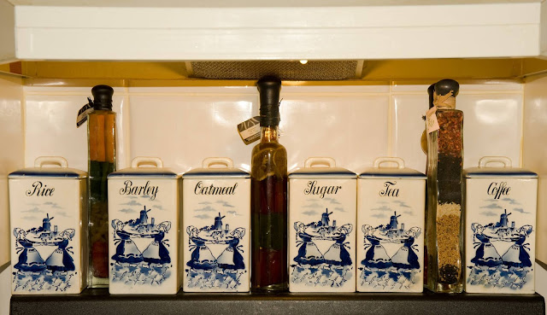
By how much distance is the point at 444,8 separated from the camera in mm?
570

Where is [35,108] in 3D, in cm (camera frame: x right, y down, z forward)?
(-49, -10, 87)

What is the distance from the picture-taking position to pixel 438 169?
69 cm

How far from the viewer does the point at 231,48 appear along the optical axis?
577mm

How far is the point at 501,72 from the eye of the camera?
874 mm

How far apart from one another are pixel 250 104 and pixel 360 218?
0.33 m

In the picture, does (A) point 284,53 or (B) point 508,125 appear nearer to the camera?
(A) point 284,53

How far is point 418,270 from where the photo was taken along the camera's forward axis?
2.26 feet

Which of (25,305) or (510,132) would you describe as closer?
(25,305)

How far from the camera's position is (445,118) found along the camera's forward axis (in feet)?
2.24

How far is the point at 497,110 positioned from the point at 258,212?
0.54 metres

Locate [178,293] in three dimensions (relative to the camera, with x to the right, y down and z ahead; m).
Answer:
(-0.15, 0.22, 0.69)

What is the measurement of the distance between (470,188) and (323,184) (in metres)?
0.24

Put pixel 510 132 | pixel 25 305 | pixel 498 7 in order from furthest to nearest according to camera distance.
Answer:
1. pixel 510 132
2. pixel 25 305
3. pixel 498 7

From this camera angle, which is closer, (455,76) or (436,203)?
(436,203)

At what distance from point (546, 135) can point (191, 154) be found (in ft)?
2.18

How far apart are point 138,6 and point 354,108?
0.47m

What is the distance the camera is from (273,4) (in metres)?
0.57

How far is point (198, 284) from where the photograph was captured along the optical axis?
0.69m

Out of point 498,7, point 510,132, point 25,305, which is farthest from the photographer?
point 510,132

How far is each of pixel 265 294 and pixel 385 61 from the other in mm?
517

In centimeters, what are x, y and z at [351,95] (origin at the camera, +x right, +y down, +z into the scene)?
(16, -13, 87)

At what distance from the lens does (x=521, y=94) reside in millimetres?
866
